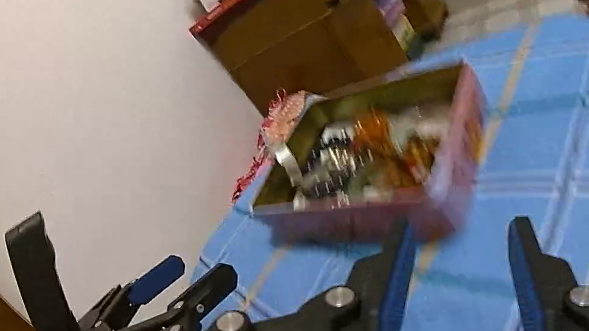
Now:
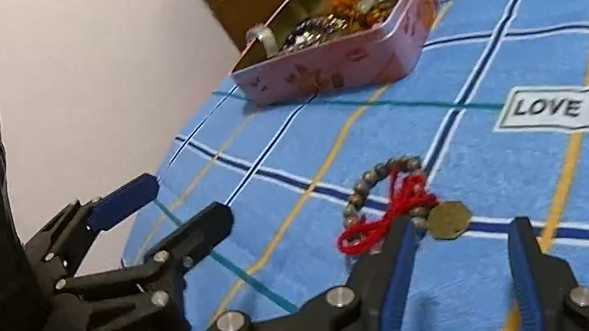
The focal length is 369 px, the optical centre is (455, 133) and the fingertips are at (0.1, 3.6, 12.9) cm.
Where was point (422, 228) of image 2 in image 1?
out of view
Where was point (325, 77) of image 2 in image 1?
[362, 228]
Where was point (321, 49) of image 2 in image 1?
[354, 208]
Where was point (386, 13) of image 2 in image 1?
[427, 154]
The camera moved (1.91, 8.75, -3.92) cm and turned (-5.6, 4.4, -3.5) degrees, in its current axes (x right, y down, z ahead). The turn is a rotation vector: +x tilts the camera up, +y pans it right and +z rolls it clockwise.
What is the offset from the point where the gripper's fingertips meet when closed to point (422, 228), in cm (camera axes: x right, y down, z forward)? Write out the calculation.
Same point in image 1: out of view, so can't triangulate
Estimated depth ≈ 17.6 cm
Right of the camera = (x - centre x) · depth / focal length = (422 - 455) · 17.6 / 369 = -1.6 cm
Down from the camera = (y - centre y) · depth / focal length = (228 - 133) · 17.6 / 369 = 4.5 cm
From the fingertips = (right, down, depth) - fingertips = (-1.6, 4.5, 17.6) - (0.1, 3.6, 12.9) = (-1.7, 0.9, 4.7) cm
Would the fingertips close on that exact spot? no
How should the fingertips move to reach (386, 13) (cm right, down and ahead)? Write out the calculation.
Same point in image 1: (427, 154)
Lens distortion: small
Corrected for the turn = (427, 154) rotated by (5.6, -4.4, 3.5) degrees = (398, 115)
Shift in y = 115 - 13 = 102 px
Pixels from centre = 115 - 133 = -18 px
Depth = (focal length · move down - pixels from centre · move ahead) / shift = (369 · 8.75 - (-18) · (-3.92)) / 102 = (3228.75 - 70.56) / 102 = 3158.19 / 102 = 31.0 cm
Right of the camera ≈ -6.1 cm
Down from the camera ≈ -10.7 cm
From the fingertips = (right, down, depth) - fingertips = (-6.1, -10.7, 31.0) - (0.1, 3.6, 12.9) = (-6.2, -14.3, 18.1) cm
Would the fingertips close on that exact spot? no
